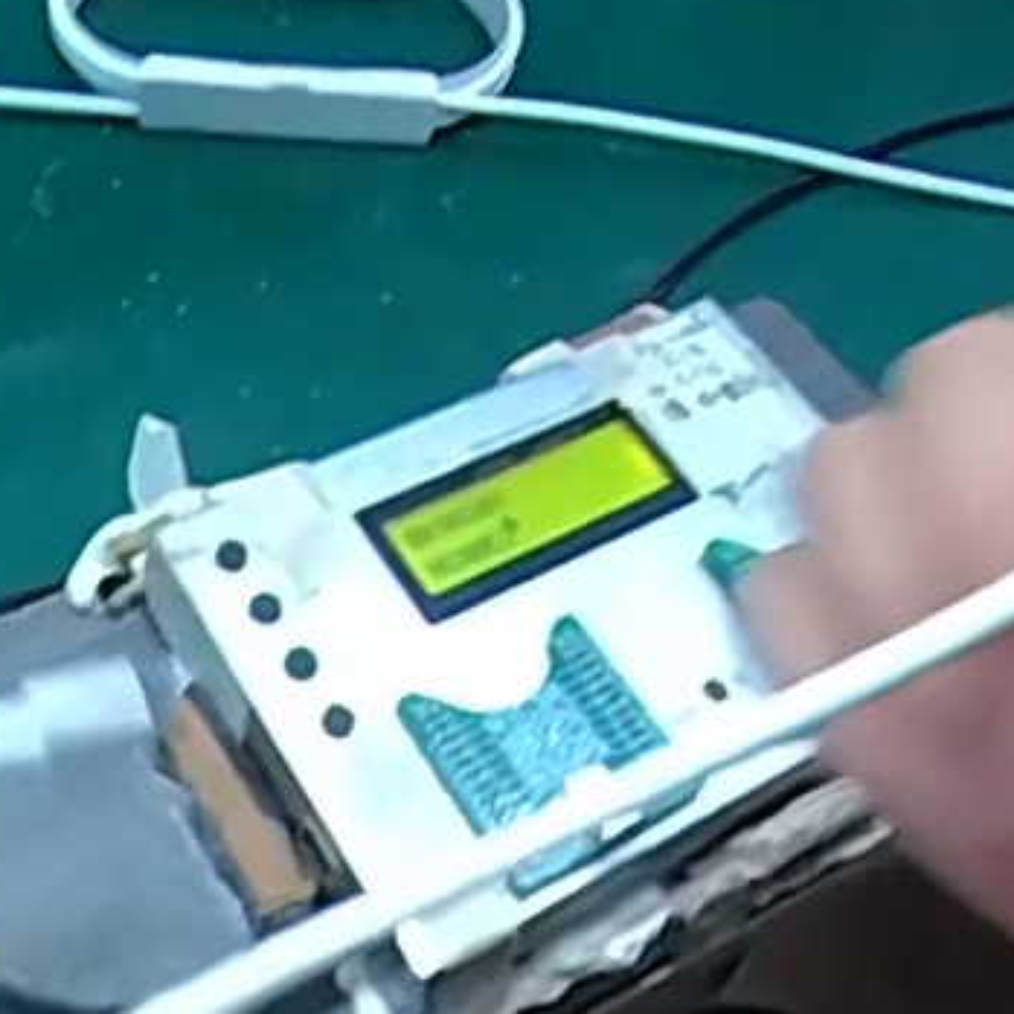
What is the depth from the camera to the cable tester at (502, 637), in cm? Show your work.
Opposite edges: (227, 733), (848, 368)
True span parallel to the image plane ≈ 14.5 cm
Span in the image = √((848 - 227)² + (733 - 368)²) = 720 px
Focal length ≈ 1710 px
Depth = focal length · true span / span in the image = 1710 · 14.5 / 720 = 34.4 cm
